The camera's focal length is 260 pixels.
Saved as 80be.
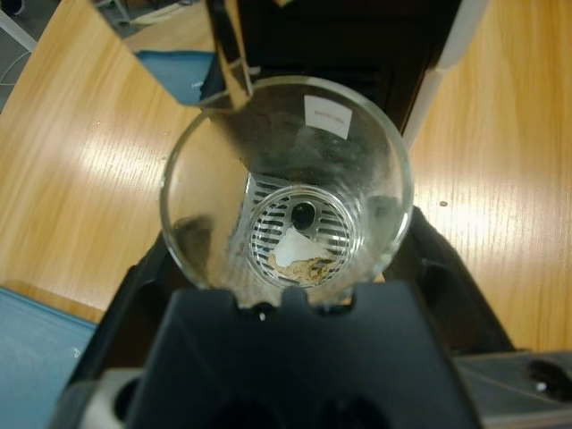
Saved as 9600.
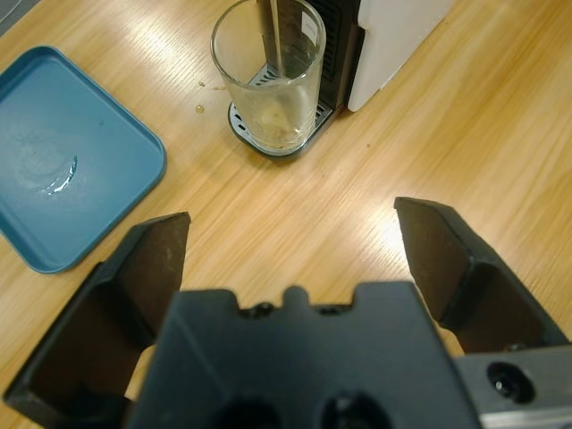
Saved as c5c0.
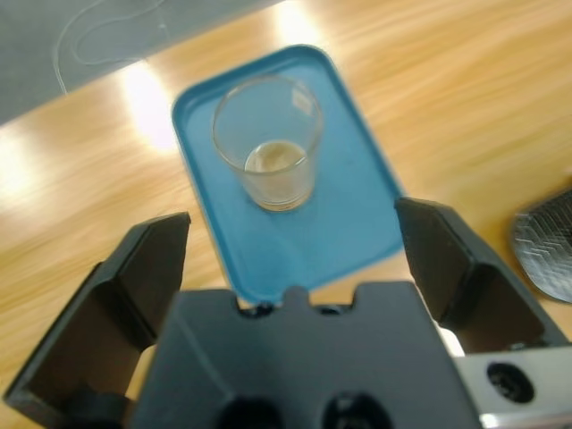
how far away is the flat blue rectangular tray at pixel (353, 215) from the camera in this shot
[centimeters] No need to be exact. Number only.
24
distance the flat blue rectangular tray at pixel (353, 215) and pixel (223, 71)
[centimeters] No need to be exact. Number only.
20
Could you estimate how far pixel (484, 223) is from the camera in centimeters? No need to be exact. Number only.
23
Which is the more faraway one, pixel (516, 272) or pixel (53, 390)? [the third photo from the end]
pixel (53, 390)
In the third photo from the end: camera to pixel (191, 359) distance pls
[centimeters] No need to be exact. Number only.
5
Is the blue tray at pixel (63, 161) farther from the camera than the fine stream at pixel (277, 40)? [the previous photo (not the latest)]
Yes
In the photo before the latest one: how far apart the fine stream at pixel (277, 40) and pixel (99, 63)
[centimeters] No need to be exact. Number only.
23
